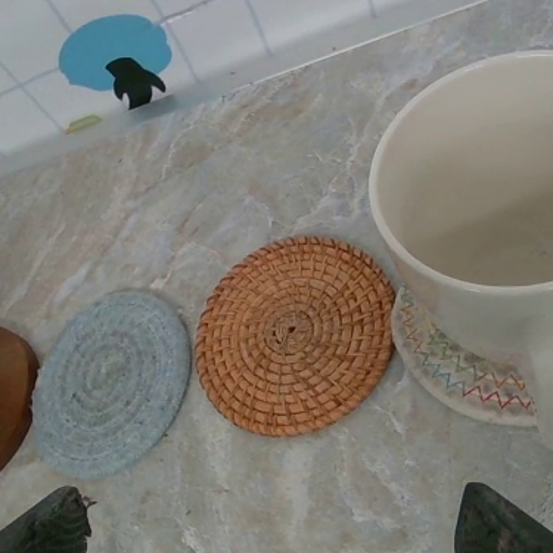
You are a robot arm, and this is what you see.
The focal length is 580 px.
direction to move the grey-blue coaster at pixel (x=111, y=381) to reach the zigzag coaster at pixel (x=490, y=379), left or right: right
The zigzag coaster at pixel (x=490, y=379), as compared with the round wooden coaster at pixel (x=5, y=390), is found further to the right in the image.
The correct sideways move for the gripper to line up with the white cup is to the right.
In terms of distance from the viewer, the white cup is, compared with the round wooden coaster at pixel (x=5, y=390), closer.
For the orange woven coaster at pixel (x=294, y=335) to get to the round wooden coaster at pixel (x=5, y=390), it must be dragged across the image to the left.
